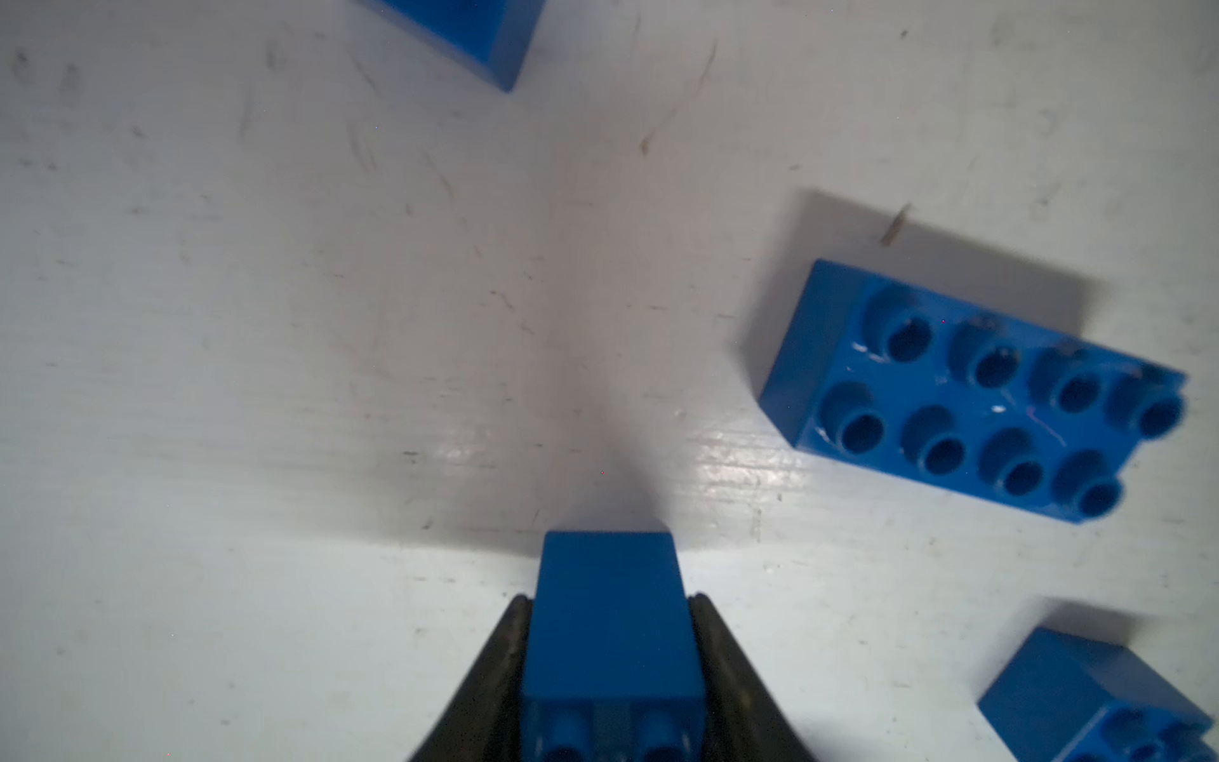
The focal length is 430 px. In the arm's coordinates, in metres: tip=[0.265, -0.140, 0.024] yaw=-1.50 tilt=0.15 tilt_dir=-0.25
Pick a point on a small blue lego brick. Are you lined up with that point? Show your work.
Small blue lego brick: pixel (610, 626)
Going straight down, the gripper lands at: (607, 613)
Offset right in the picture ≈ 0.000 m
Offset up in the picture ≈ 0.009 m, ignoring height (the point only appears below the landing spot because of the viewpoint)
Picture right, in the arm's axes = (cos(yaw), sin(yaw)) = (cos(-1.50), sin(-1.50)) = (0.071, -0.997)
Picture up, in the arm's axes = (-sin(yaw), cos(yaw)) = (0.997, 0.071)
Move = offset right * picture right + offset up * picture up = 0.000 * (0.071, -0.997) + 0.009 * (0.997, 0.071) = (0.009, 0.001) m
Target = tip + move = (0.265, -0.140) + (0.009, 0.001) = (0.274, -0.139) m
Distance to move = sqrt(0.009^2 + 0.001^2) = 0.009 m
Lined up (within 0.02 m)? 0.009 < 0.02, so yes
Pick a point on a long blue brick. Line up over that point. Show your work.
Long blue brick: pixel (976, 390)
Going straight down, the gripper lands at: (607, 613)
Offset right in the picture ≈ 0.061 m
Offset up in the picture ≈ 0.053 m
Picture right, in the arm's axes = (cos(yaw), sin(yaw)) = (cos(-1.50), sin(-1.50)) = (0.071, -0.997)
Picture up, in the arm's axes = (-sin(yaw), cos(yaw)) = (0.997, 0.071)
Move = offset right * picture right + offset up * picture up = 0.061 * (0.071, -0.997) + 0.053 * (0.997, 0.071) = (0.057, -0.057) m
Target = tip + move = (0.265, -0.140) + (0.057, -0.057) = (0.322, -0.197) m
Distance to move = sqrt(0.057^2 + (-0.057)^2) = 0.081 m
Lined up before the move (within 0.02 m)? 0.081 >= 0.02, so no
